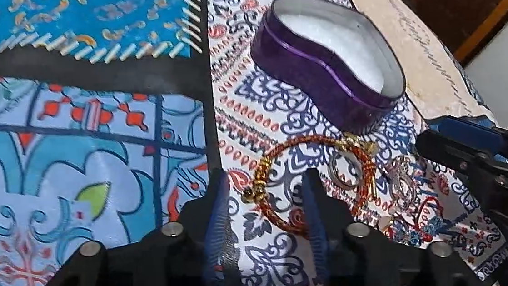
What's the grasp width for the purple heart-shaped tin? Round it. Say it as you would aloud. Nine centimetres.
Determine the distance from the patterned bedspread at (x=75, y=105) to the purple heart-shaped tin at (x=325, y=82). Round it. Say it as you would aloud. Thirteen centimetres.
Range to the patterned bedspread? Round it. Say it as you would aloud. Eleven centimetres.
